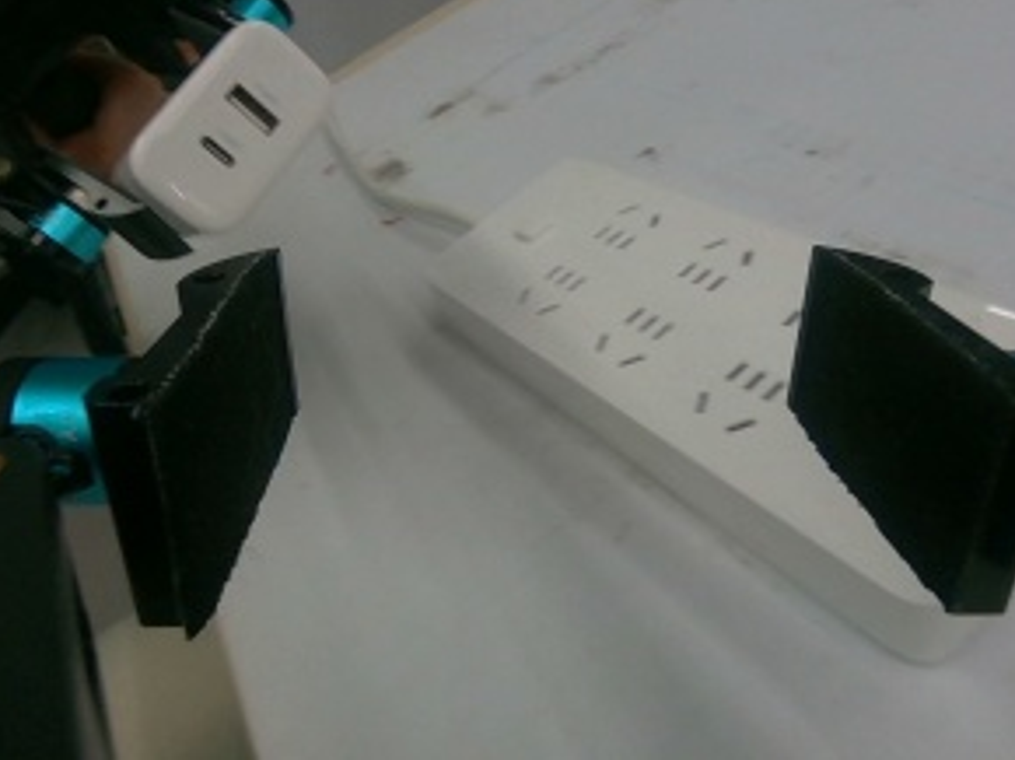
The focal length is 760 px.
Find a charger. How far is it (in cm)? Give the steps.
Location: (232, 124)
Opposite edges: (160, 212), (298, 49)
Apparent size = √((298 - 160)² + (212 - 49)²) = 214 px
Actual size ≈ 5.0 cm
Depth = focal length · actual size / apparent size = 760 · 5.0 / 214 = 17.8 cm
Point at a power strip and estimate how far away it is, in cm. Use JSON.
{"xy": [614, 285], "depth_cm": 26.2}
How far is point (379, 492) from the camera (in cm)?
27.5
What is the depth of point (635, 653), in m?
0.20
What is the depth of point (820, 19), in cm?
39.6
